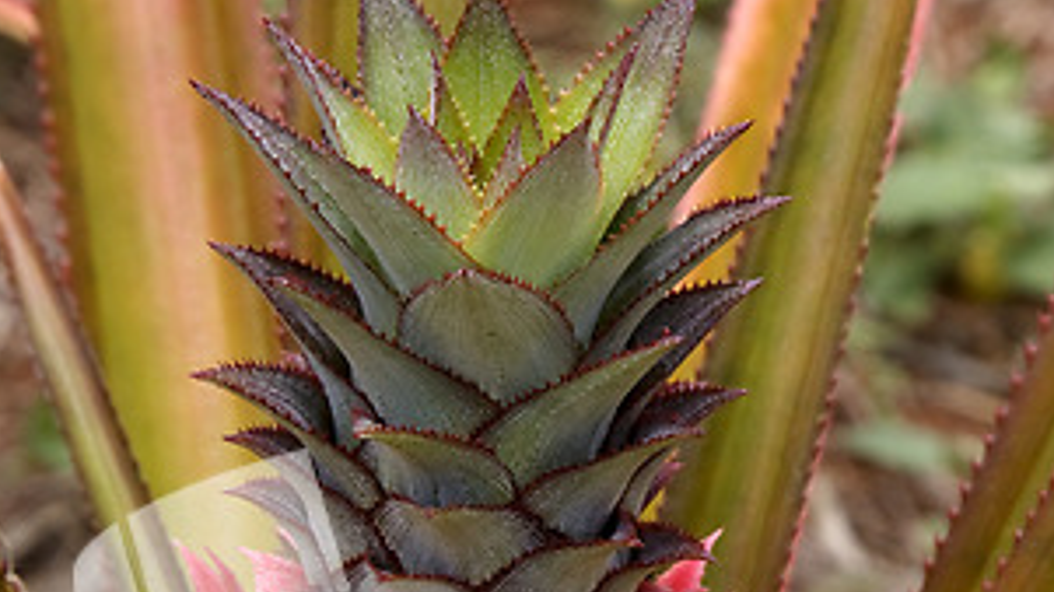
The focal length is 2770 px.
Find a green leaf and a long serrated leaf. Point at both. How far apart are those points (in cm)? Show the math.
Green leaf: at (54, 331), depth ≈ 49.7 cm
Long serrated leaf: at (569, 415), depth ≈ 41.8 cm
Difference in the image plane ≈ 9.3 cm
Depth difference = 49.7 - 41.8 = 7.9 cm
Total distance = √(difference in the image plane² + depth difference²) = √(9.3² + 7.9²) = 12.2 cm
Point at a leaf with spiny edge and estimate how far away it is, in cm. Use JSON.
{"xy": [646, 92], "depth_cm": 42.2}
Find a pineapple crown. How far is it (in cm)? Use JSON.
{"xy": [495, 317], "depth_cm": 40.6}
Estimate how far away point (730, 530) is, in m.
0.516
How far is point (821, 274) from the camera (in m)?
0.501
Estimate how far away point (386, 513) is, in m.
0.423
